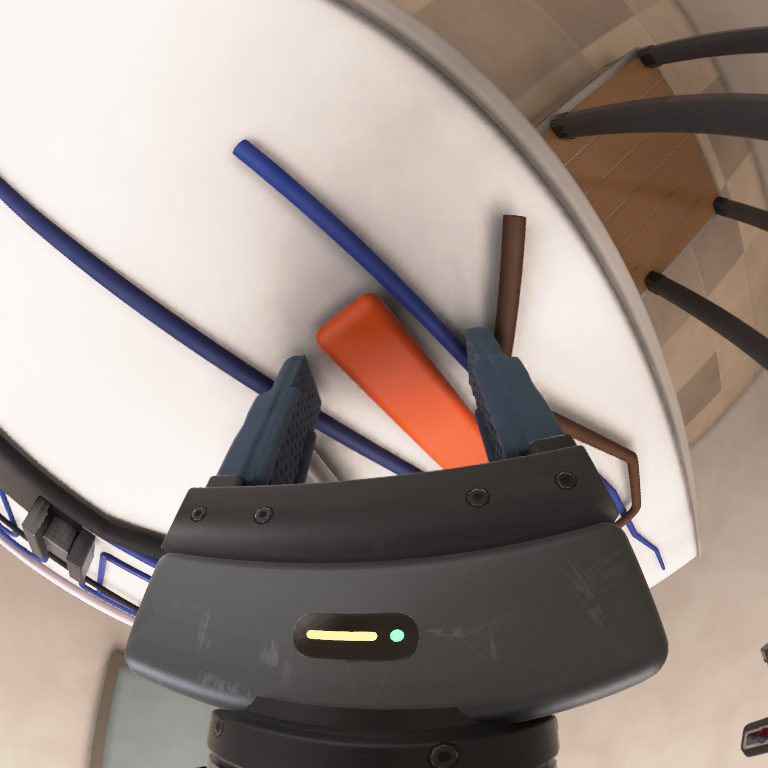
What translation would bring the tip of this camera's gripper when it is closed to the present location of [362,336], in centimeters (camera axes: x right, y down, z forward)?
(-1.1, -1.3, -1.1)

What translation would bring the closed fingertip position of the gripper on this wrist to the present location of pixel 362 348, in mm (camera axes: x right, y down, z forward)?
(-12, -8, -8)

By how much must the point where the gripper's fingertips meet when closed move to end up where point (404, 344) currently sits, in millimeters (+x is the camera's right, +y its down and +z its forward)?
(7, -10, -8)

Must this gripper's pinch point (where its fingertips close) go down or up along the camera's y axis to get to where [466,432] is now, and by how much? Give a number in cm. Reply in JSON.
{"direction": "down", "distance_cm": 3.3}

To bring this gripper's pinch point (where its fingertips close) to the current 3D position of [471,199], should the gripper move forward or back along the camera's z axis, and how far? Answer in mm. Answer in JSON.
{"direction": "back", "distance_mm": 31}

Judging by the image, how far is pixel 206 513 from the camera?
0.066 m

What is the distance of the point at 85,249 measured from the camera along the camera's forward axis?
11.4 cm

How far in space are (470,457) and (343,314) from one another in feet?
0.355

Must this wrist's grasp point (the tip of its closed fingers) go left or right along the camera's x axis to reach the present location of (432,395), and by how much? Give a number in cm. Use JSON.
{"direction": "right", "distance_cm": 2.1}

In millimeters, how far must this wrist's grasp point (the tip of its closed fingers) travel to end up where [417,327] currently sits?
23

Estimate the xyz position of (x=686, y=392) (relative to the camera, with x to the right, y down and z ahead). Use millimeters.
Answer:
(1454, 41, 1167)

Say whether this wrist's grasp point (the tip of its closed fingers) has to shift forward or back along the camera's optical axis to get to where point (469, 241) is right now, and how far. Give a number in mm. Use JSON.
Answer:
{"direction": "back", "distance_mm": 21}

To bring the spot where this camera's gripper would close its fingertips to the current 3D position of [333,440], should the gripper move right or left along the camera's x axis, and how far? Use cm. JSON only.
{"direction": "left", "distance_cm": 3.1}

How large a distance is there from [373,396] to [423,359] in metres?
0.030

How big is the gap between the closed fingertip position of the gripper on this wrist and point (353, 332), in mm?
24

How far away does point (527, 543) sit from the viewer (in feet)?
0.160

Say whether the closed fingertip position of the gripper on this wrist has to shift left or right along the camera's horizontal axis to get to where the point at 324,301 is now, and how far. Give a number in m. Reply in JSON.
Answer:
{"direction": "left", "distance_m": 0.029}

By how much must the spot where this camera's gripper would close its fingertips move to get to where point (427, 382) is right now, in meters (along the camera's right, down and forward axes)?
(0.018, 0.007, 0.003)

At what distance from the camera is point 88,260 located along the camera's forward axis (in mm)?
114
